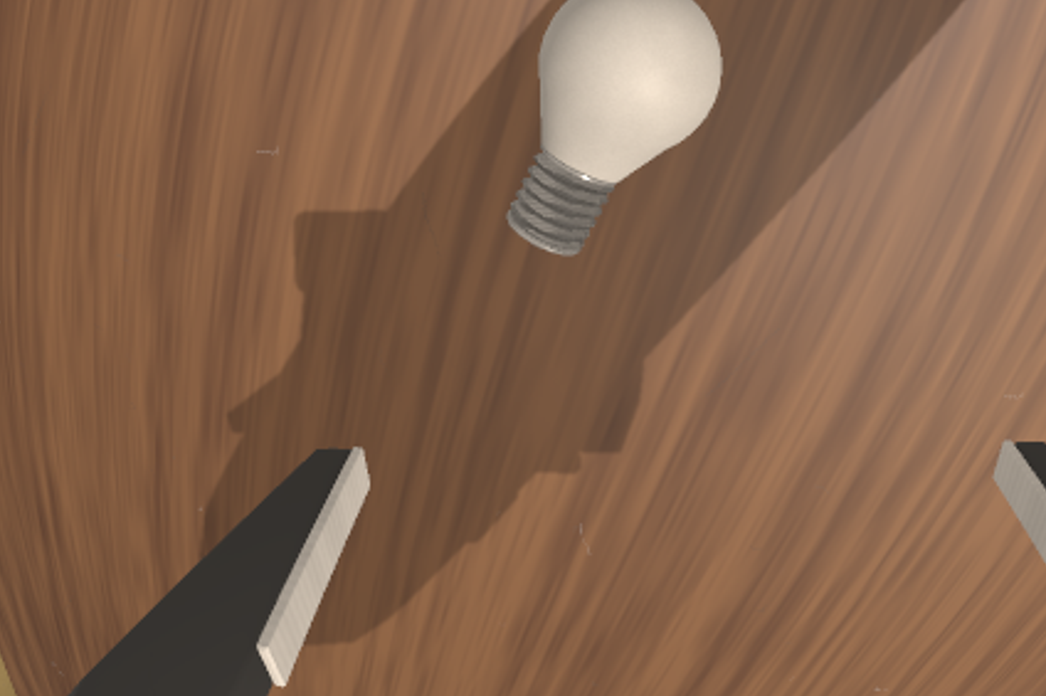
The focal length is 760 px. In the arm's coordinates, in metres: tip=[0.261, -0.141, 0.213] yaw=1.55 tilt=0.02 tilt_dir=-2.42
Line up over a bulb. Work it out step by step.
Bulb: pixel (613, 99)
Spot straight below the gripper: (659, 164)
Offset right in the picture: about -0.014 m
Offset up in the picture: about 0.029 m
Picture right, in the arm's axes = (cos(yaw), sin(yaw)) = (cos(1.55), sin(1.55)) = (0.021, 1.000)
Picture up, in the arm's axes = (-sin(yaw), cos(yaw)) = (-1.000, 0.021)
Move = offset right * picture right + offset up * picture up = -0.014 * (0.021, 1.000) + 0.029 * (-1.000, 0.021) = (-0.029, -0.013) m
Target = tip + move = (0.261, -0.141) + (-0.029, -0.013) = (0.232, -0.154) m
Distance to move = sqrt((-0.029)^2 + (-0.013)^2) = 0.032 m
Lined up to begin with (within 0.02 m)? 0.032 >= 0.02, so no
